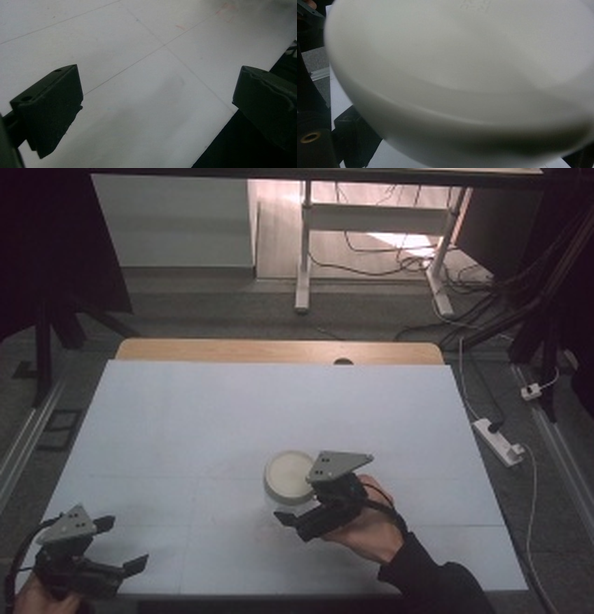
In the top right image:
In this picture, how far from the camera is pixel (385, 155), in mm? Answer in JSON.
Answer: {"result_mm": 169}
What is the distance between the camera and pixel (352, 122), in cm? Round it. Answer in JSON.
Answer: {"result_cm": 6}
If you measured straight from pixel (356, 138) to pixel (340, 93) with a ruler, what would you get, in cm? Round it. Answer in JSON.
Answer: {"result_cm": 19}
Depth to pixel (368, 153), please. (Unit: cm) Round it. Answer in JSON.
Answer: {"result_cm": 7}
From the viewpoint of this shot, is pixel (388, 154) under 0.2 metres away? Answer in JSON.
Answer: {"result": true}
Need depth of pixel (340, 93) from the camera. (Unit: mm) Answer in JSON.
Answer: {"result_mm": 216}
